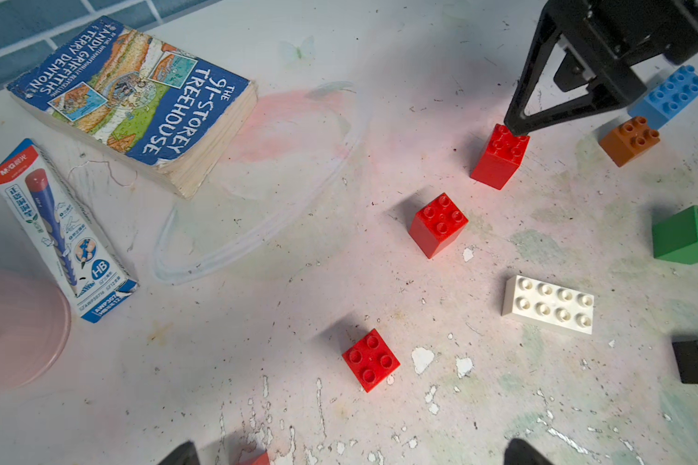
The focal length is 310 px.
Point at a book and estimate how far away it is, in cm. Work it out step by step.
Position in the image: (121, 90)
Edge pixels: (54, 52), (227, 144)
Apparent size = √((227 − 54)² + (144 − 52)²) = 196 px
Actual size ≈ 20.0 cm
Distance = focal length × actual size ÷ apparent size = 310 × 20.0 ÷ 196 = 31.6 cm
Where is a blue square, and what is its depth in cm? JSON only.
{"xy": [50, 5], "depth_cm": 34.3}
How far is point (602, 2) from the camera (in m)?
0.145
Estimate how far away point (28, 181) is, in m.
0.302
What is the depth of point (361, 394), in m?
0.258
